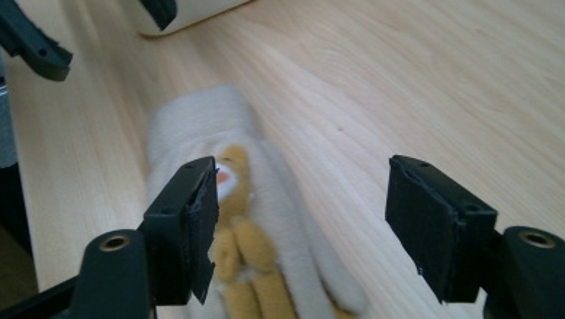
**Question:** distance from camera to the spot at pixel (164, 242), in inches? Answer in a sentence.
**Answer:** The spot at pixel (164, 242) has a depth from the camera of 2.7 in.

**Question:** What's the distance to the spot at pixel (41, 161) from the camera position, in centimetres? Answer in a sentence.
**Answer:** From where the picture was taken, the spot at pixel (41, 161) is about 24.5 cm away.

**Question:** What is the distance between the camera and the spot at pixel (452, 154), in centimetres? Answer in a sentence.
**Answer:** In camera coordinates, the spot at pixel (452, 154) has a depth of 23.9 cm.

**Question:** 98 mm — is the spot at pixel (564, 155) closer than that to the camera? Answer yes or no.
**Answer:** No.

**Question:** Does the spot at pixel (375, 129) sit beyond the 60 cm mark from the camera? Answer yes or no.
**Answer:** No.

